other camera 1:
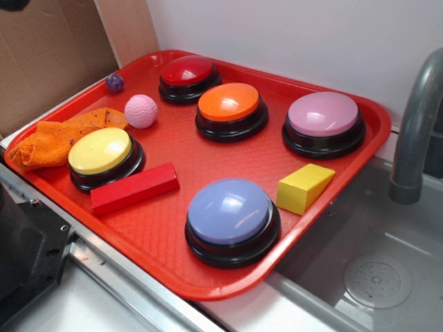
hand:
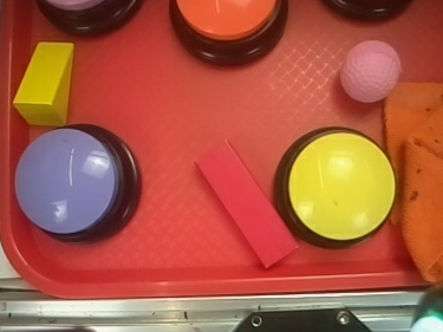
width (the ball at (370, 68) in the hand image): 3.7 centimetres
